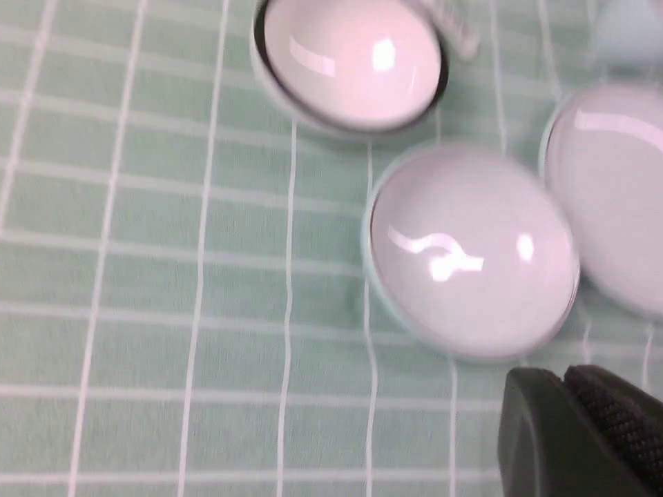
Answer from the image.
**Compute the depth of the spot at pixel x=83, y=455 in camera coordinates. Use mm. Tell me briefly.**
Roughly 274 mm from the viewpoint.

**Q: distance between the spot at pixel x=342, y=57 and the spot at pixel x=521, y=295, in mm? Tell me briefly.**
Just about 175 mm.

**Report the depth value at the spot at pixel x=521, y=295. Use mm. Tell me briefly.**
The camera is 378 mm from the spot at pixel x=521, y=295.

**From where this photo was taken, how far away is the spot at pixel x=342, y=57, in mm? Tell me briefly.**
Looks like 349 mm.

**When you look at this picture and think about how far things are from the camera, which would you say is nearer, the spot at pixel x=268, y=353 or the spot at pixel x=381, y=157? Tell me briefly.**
The closer one is the spot at pixel x=268, y=353.

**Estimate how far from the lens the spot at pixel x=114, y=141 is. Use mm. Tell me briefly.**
313 mm from the camera.

